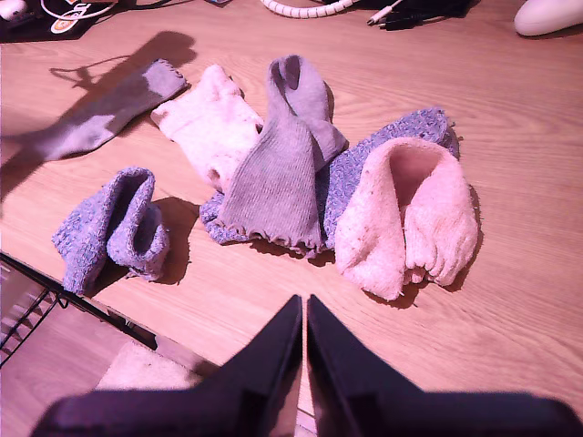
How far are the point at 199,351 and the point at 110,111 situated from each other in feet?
1.09

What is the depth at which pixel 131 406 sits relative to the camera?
0.05 metres

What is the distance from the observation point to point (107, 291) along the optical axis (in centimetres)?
35.3

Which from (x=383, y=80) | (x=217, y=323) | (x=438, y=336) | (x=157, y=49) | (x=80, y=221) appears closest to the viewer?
(x=438, y=336)

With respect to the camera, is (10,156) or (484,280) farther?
(10,156)

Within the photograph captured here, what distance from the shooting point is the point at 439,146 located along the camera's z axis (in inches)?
12.13

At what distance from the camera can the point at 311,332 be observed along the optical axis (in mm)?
108

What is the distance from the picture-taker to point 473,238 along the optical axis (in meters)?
0.29

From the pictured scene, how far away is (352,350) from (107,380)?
1.28 metres

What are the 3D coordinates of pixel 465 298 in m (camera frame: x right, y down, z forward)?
(0.115, 0.053, 0.284)

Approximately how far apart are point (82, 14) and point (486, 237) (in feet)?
2.17

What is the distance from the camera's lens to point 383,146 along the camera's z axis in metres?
0.29

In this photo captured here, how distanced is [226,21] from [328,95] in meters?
0.23

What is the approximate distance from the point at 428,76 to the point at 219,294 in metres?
0.30

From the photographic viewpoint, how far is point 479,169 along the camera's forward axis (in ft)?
1.12

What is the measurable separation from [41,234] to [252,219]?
241 millimetres

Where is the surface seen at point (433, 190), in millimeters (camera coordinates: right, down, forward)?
(98, -22, 299)

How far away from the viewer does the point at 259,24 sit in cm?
54.4

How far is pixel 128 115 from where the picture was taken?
483mm

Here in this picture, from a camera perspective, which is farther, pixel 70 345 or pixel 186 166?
pixel 70 345

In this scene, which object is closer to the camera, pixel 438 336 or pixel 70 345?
pixel 438 336

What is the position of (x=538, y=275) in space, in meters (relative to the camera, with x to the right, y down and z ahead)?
(0.164, 0.037, 0.282)

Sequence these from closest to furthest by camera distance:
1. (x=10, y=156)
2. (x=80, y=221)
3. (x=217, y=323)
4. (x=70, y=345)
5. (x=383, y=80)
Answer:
(x=217, y=323) → (x=80, y=221) → (x=383, y=80) → (x=10, y=156) → (x=70, y=345)
